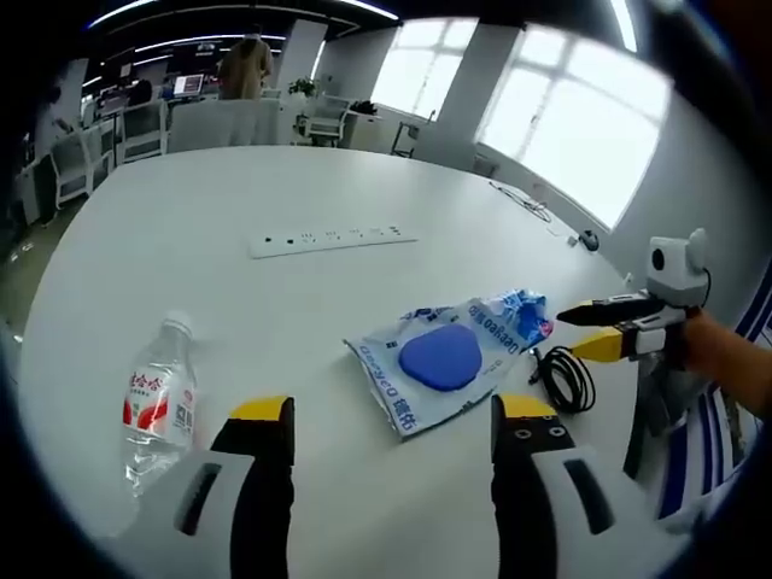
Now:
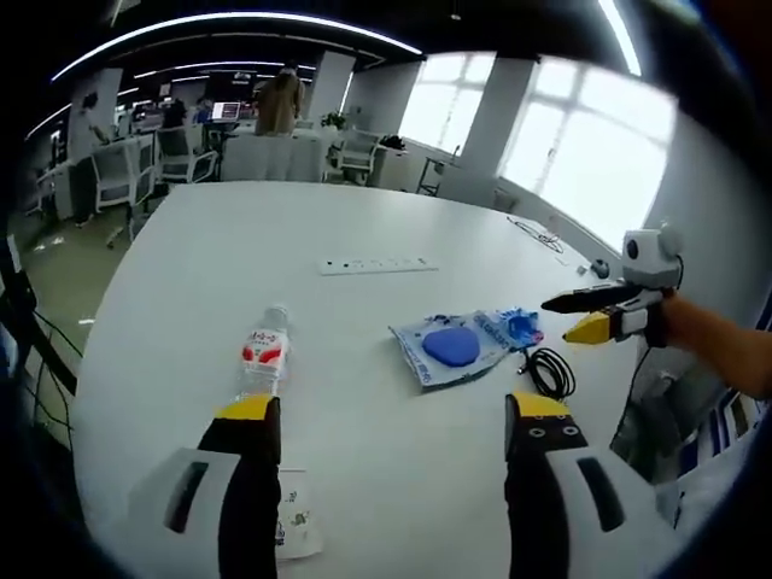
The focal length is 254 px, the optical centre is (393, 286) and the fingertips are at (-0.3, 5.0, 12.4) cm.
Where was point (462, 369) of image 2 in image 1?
[459, 394]
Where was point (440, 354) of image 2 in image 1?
[426, 373]
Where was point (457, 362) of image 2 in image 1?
[451, 384]
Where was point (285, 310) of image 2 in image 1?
[185, 327]
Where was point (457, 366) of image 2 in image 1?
[451, 389]
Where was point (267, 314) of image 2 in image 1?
[162, 331]
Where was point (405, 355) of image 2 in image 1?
[373, 387]
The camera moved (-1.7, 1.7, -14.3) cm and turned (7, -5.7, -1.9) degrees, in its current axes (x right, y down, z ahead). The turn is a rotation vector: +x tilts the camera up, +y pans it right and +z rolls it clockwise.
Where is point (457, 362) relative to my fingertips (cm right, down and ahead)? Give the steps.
Match in image 1: (451, 384)
Lens distortion: small
Corrected for the turn = (451, 384) rotated by (-7, 5.7, 1.9) degrees = (478, 428)
Disparity in y = 428 − 362 = 66 px
Pixels from centre = 428 − 286 = 142 px
Depth = (focal length × move down − pixels from centre × move ahead) / disparity = (254 × 1.7 − 142 × (-14.3)) / 66 = (431.8 − (-2030.6)) / 66 = 2462.4 / 66 = 37.3 cm
Right of the camera ≈ 10.0 cm
Down from the camera ≈ 11.7 cm
Offset = (right, down, depth) − fingertips = (10.0, 11.7, 37.3) − (-0.3, 5.0, 12.4) = (10.3, 6.7, 24.9) cm
Would the fingertips close on that exact spot? no
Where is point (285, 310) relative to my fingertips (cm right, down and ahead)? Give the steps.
Match in image 1: (185, 327)
Lens distortion: too large to triangulate
Depth by eye ≈ 31.5 cm
Right of the camera ≈ -14.3 cm
Down from the camera ≈ 3.1 cm
Offset = (right, down, depth) − fingertips = (-14.3, 3.1, 31.5) − (-0.3, 5.0, 12.4) = (-14.0, -1.9, 19.1) cm
Would the fingertips close on that exact spot? no
